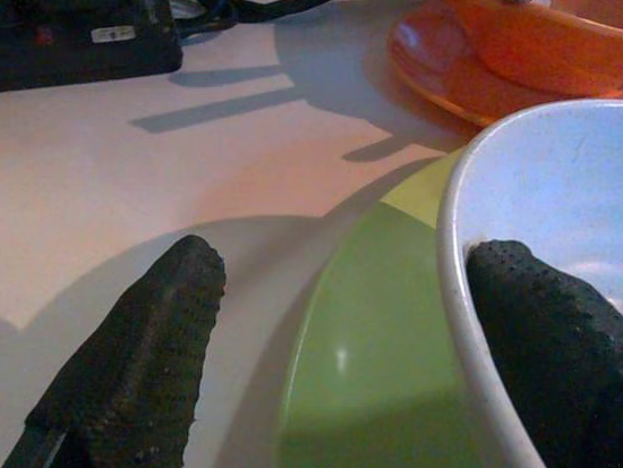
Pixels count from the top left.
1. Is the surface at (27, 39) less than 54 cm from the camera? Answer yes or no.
yes
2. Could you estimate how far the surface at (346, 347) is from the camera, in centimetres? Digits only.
13.7
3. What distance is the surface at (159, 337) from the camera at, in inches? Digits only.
2.7
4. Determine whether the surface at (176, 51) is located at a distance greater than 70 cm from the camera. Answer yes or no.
no
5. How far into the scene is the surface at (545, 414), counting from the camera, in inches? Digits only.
2.8
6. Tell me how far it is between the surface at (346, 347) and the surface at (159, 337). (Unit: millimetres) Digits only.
77
